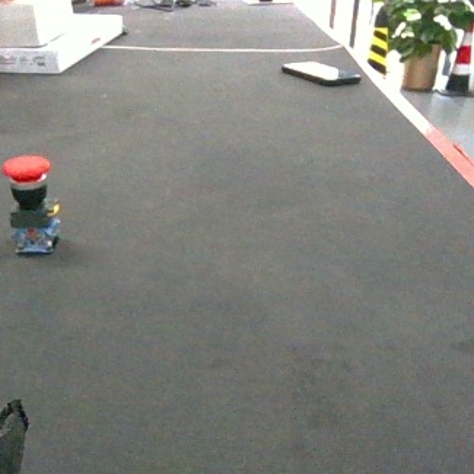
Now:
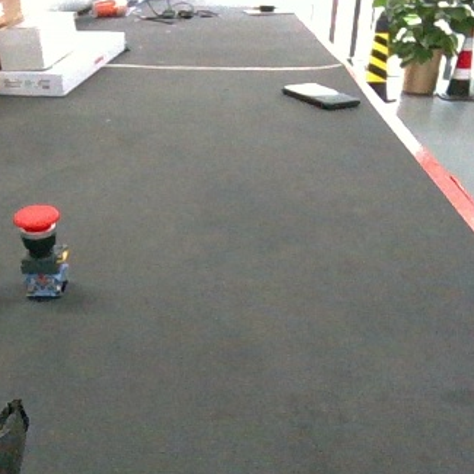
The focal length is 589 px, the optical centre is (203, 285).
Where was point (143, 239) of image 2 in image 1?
[139, 201]
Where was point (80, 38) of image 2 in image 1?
[77, 19]
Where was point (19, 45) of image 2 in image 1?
[14, 22]
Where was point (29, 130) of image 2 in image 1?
[23, 103]
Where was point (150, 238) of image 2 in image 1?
[146, 200]
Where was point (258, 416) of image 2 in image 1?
[258, 364]
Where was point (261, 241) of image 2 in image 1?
[261, 203]
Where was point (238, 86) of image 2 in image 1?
[237, 65]
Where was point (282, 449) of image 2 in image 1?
[283, 396]
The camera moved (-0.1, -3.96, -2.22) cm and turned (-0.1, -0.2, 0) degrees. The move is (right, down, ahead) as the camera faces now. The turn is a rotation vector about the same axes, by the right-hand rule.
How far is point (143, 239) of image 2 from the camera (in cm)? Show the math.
Same point in image 1: (139, 201)
Lens distortion: small
Without the rotation = (139, 201) rotated by (0.1, 0.2, 0) degrees = (141, 200)
Parallax in y = 200 - 239 = -39 px
Pixels from centre = 200 - 285 = -85 px
Depth = (focal length × move down - pixels from centre × move ahead) / parallax = (589 × (-3.96) - (-85) × (-2.22)) / (-39) = (-2332.44 - 188.7) / (-39) = -2521.14 / (-39) = 64.6 cm
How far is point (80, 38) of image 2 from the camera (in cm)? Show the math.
Same point in image 1: (77, 19)
Lens distortion: small
Without the rotation = (77, 19) rotated by (0.1, 0.2, 0) degrees = (79, 18)
Parallax in y = 18 - 38 = -20 px
Pixels from centre = 18 - 285 = -267 px
Depth = (focal length × move down - pixels from centre × move ahead) / parallax = (589 × (-3.96) - (-267) × (-2.22)) / (-20) = (-2332.44 - 592.74) / (-20) = -2925.18 / (-20) = 146.3 cm
